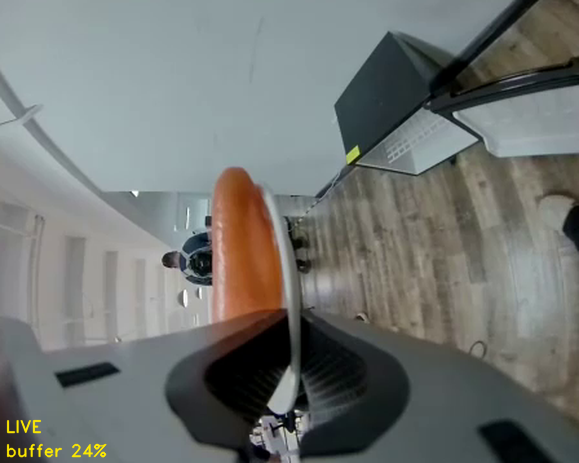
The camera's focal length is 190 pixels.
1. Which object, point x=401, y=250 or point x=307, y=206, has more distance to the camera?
Point x=307, y=206
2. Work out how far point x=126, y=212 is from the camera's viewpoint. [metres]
~1.781 metres
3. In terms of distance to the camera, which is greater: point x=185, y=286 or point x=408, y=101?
Point x=185, y=286
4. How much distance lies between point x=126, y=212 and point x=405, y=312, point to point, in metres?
~2.653 metres
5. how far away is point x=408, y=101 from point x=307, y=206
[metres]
~1.871 metres
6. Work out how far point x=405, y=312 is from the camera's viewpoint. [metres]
~1.008 metres
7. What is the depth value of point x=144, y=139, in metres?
~0.849 metres
